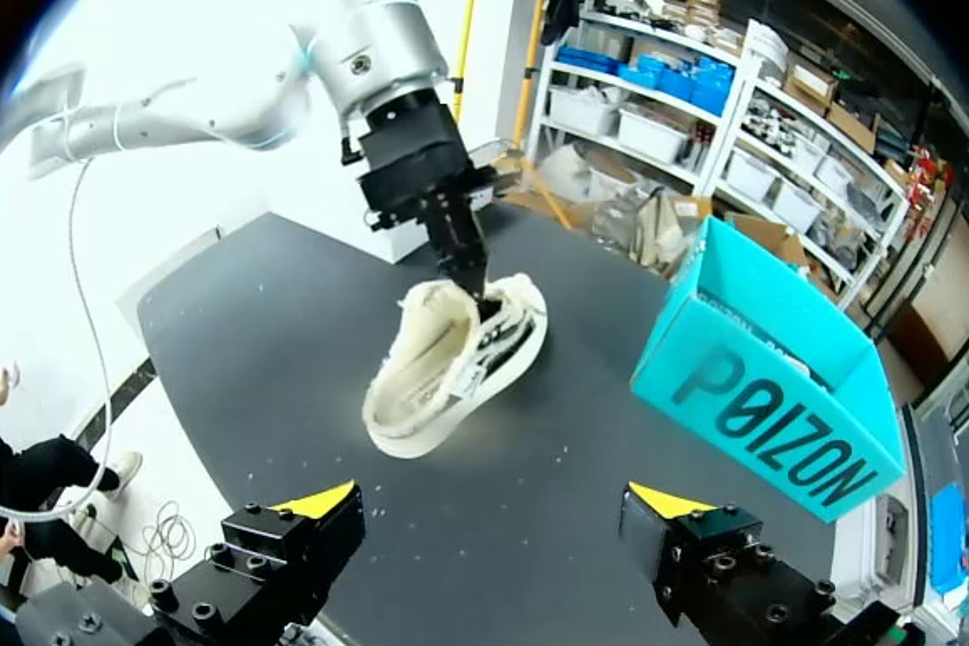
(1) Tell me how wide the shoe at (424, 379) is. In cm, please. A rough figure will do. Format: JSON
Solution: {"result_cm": 13}
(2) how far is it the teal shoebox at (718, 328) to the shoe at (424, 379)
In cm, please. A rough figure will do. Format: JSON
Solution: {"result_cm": 29}
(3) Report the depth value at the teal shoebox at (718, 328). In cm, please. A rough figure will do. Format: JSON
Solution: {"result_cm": 29}
